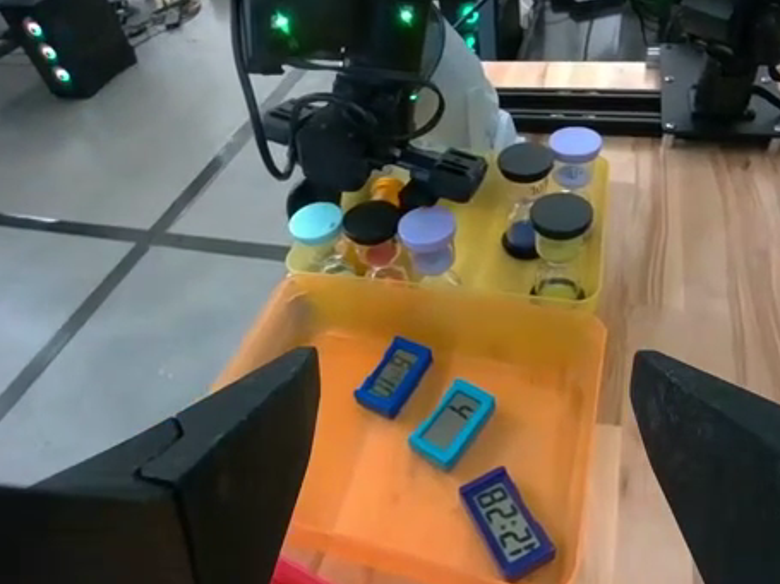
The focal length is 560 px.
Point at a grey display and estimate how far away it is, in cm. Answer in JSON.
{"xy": [503, 514], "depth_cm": 34.9}
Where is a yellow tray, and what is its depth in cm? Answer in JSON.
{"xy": [494, 273], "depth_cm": 51.5}
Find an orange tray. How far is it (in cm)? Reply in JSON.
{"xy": [381, 514], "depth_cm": 37.1}
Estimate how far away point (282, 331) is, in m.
0.455
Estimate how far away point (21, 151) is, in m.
2.692
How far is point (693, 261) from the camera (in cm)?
49.5
